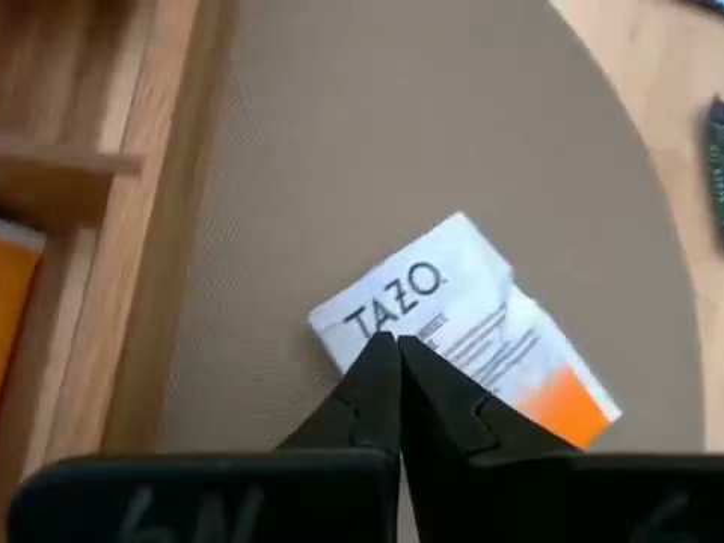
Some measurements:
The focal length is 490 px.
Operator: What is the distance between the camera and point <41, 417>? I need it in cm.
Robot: 11.2 centimeters
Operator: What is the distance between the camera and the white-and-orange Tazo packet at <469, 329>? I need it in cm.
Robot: 14.4 centimeters
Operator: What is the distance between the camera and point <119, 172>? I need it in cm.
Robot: 9.3 centimeters
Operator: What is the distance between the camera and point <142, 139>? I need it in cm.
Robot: 9.5 centimeters
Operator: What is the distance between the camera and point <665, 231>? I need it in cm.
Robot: 17.7 centimeters
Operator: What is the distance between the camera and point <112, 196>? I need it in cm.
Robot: 9.1 centimeters
